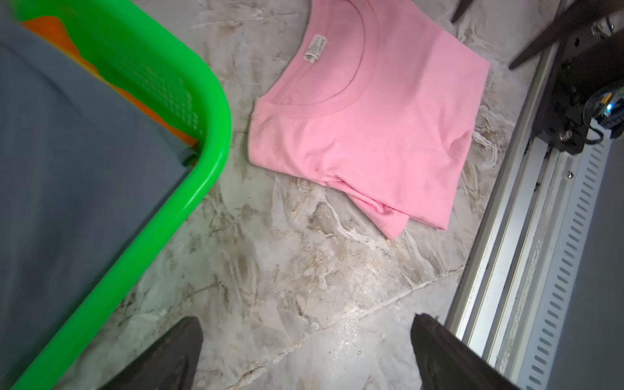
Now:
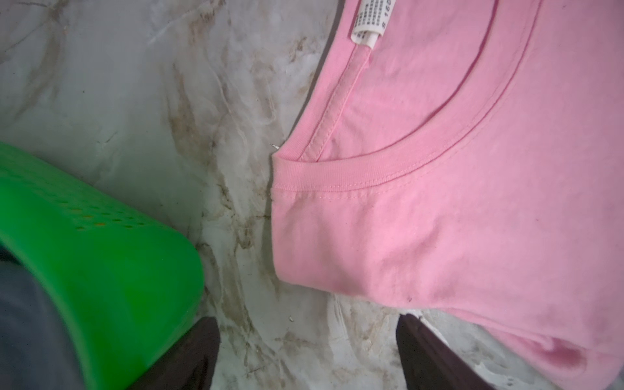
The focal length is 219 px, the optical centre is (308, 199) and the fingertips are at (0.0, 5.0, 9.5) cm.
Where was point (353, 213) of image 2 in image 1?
[294, 129]
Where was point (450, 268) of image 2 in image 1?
[337, 161]
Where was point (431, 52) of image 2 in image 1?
[336, 71]
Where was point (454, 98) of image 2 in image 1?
[344, 90]
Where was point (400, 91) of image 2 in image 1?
[322, 83]
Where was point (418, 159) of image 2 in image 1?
[327, 111]
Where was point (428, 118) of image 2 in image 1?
[332, 96]
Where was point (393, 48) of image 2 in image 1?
[320, 65]
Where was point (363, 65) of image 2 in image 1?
[307, 69]
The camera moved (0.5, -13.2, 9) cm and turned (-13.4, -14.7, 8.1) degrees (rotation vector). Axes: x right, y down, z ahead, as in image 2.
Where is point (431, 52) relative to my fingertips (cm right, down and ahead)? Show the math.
Same point in image 1: (336, 71)
Lens distortion: small, but non-square pixels can throw off triangulation
Depth ≈ 11.7 cm
Right of the camera ≈ 6.6 cm
Down from the camera ≈ -7.4 cm
From the fingertips = (right, down, depth) - fingertips = (6.6, -7.4, 11.7) - (0.0, 5.0, 9.5) = (6.6, -12.4, 2.2) cm
Would the fingertips close on that exact spot? no
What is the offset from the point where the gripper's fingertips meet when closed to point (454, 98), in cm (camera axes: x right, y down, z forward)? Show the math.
Same point in image 1: (344, 90)
Lens distortion: small, but non-square pixels can throw off triangulation
Depth ≈ 11.6 cm
Right of the camera ≈ 7.7 cm
Down from the camera ≈ -5.1 cm
From the fingertips = (right, down, depth) - fingertips = (7.7, -5.1, 11.6) - (0.0, 5.0, 9.5) = (7.7, -10.1, 2.1) cm
Would the fingertips close on that exact spot? no
